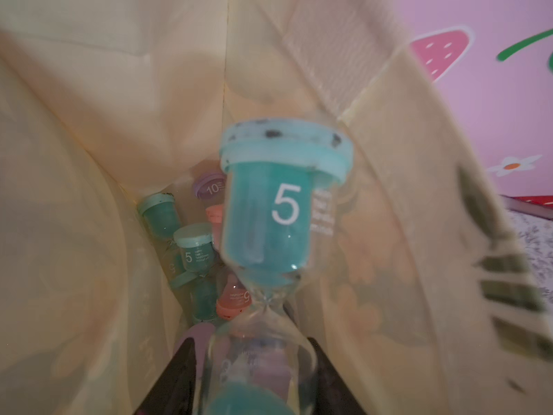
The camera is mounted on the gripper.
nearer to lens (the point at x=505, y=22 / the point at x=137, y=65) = the point at x=137, y=65
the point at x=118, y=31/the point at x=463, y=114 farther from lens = the point at x=463, y=114
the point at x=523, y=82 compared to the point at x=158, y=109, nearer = the point at x=158, y=109
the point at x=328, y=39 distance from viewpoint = 8.5 centimetres
